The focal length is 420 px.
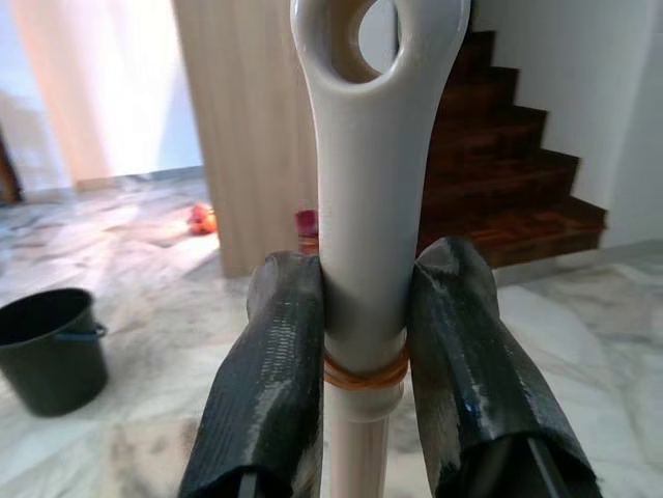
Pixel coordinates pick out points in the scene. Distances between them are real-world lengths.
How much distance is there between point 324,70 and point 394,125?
1.4 cm

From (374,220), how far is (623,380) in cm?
134.6

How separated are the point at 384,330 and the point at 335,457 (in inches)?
2.23

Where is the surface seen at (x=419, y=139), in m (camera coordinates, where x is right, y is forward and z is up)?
(0.015, 0.076, 0.019)

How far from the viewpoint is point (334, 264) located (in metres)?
0.09

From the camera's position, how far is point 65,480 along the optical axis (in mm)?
979

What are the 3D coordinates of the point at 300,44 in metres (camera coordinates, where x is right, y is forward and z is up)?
(-0.006, 0.074, 0.035)

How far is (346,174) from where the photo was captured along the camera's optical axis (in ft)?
0.25

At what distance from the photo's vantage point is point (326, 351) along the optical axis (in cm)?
9.7

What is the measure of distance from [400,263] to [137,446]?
1188 millimetres

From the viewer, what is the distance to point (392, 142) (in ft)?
0.24

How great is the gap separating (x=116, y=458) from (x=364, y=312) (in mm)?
1186

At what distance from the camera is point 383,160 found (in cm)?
7.5

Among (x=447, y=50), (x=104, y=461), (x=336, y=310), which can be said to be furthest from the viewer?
(x=104, y=461)

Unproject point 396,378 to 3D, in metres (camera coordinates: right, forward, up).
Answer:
(0.015, 0.104, -0.032)

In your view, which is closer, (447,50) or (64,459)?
(447,50)

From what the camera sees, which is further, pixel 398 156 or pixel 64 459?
pixel 64 459

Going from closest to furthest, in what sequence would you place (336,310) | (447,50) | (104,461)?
(447,50) → (336,310) → (104,461)

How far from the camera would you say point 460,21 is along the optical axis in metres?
0.07

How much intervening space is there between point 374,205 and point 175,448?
1145mm

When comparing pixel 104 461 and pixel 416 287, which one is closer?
pixel 416 287

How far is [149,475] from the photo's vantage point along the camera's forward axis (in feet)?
3.20

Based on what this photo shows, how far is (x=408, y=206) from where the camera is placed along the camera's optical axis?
8.4cm
